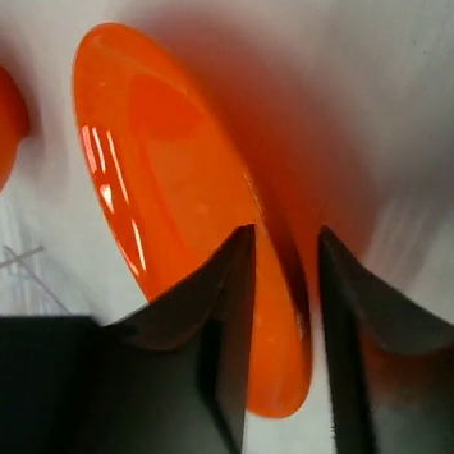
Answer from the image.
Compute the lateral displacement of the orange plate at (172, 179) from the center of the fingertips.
left: 47 millimetres
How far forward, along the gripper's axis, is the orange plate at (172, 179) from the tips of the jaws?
about 47 millimetres
